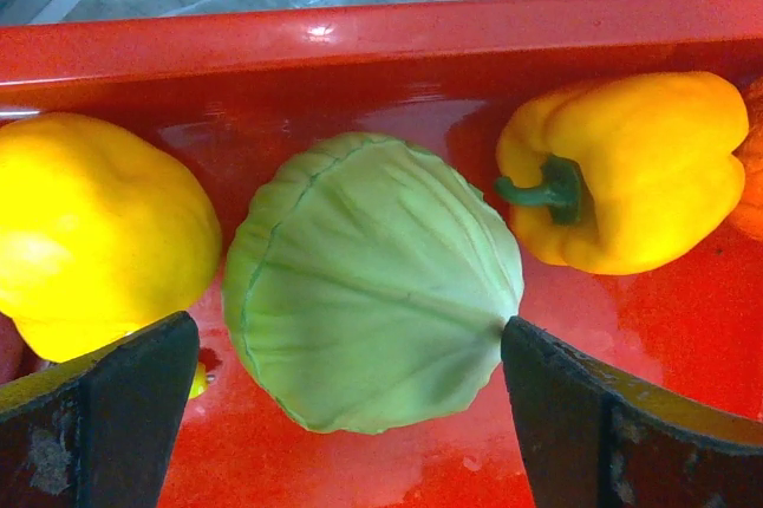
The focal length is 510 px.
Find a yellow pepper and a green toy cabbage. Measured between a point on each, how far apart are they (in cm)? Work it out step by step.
Yellow pepper: at (624, 171), depth ≈ 15.9 cm
Green toy cabbage: at (375, 272), depth ≈ 13.4 cm
Difference in the image plane ≈ 8.4 cm
Depth difference = 15.9 - 13.4 = 2.5 cm
Straight-line distance = sqrt(difference in the image plane^2 + depth difference^2) = sqrt(8.4^2 + 2.5^2) = 8.8 cm
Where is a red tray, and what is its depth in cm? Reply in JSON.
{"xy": [339, 36], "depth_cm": 12.7}
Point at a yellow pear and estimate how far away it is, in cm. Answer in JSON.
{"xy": [70, 242], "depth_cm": 13.1}
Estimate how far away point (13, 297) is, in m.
0.134
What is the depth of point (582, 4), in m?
0.139
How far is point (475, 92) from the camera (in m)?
0.201
